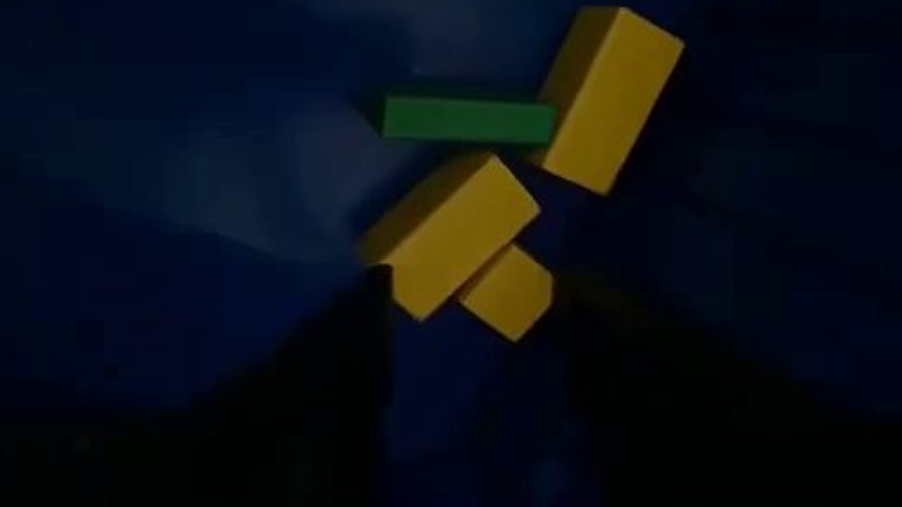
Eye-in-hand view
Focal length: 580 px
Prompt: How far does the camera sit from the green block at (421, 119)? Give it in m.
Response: 0.182 meters

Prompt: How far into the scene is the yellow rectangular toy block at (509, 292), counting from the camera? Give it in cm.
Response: 20.9 centimeters

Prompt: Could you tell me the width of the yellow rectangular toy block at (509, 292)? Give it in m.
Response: 0.028 meters

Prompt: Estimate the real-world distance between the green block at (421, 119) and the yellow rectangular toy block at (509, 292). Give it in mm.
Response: 72 millimeters

